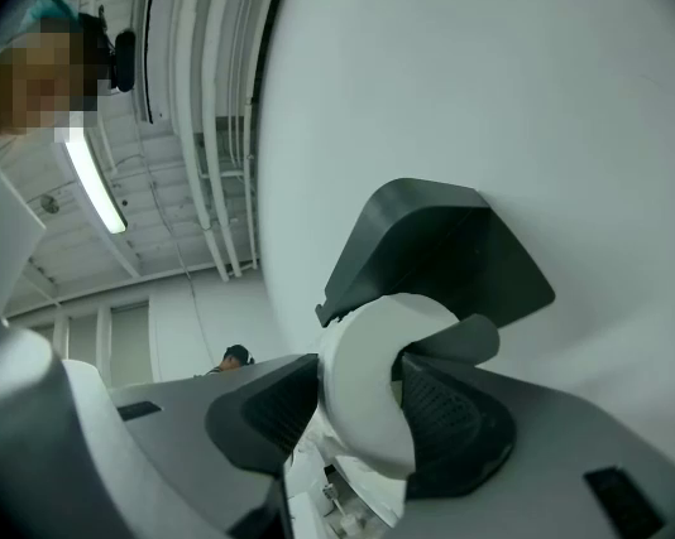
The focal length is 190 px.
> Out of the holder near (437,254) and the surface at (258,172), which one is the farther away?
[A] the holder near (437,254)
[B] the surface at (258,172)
[B] the surface at (258,172)
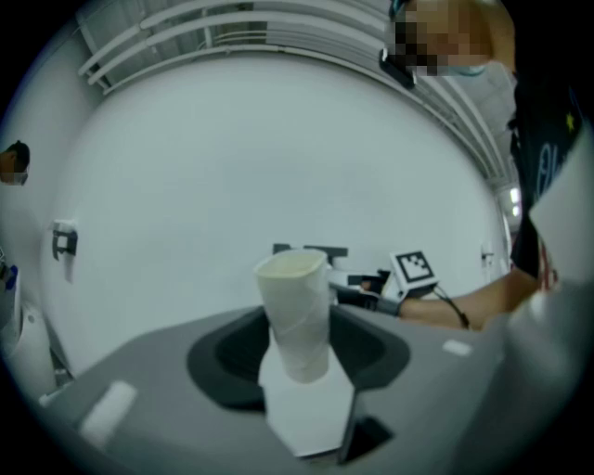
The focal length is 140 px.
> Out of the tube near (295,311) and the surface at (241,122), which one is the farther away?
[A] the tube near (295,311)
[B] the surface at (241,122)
[B] the surface at (241,122)
